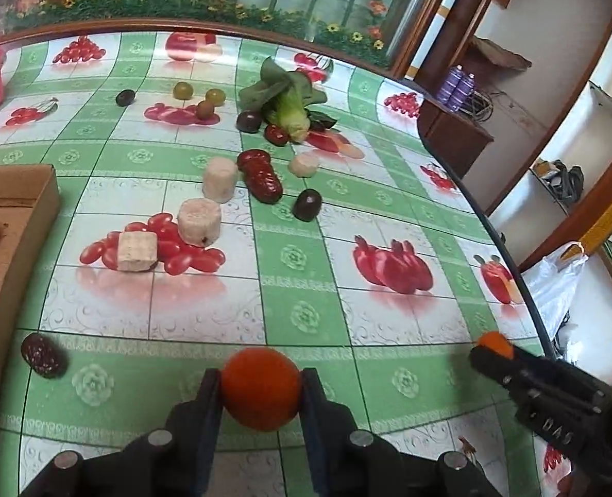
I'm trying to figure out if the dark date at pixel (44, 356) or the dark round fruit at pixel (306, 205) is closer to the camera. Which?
the dark date
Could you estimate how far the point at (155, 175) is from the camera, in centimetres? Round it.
23 centimetres
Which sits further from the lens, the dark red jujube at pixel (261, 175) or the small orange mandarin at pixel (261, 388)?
the dark red jujube
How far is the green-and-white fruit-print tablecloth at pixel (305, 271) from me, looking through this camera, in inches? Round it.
9 inches
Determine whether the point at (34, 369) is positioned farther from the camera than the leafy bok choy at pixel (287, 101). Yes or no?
no
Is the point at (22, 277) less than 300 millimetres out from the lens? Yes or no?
yes
